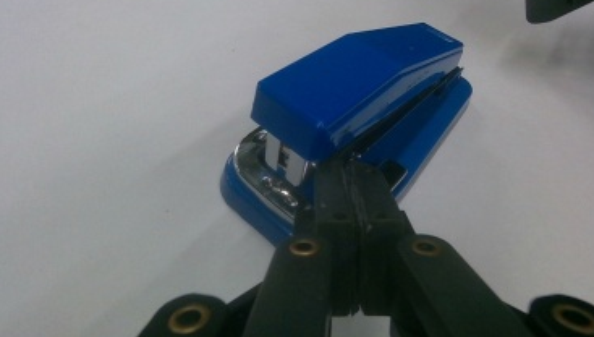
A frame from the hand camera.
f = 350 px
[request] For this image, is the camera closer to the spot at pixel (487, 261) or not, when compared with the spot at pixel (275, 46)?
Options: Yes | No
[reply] Yes
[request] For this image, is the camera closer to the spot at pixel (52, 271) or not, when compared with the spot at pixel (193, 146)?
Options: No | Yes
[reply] Yes
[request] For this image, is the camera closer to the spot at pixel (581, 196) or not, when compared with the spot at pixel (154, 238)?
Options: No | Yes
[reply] No
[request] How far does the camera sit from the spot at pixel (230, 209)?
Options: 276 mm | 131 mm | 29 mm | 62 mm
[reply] 131 mm
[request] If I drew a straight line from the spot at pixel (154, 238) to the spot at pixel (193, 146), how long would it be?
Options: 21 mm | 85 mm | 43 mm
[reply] 43 mm
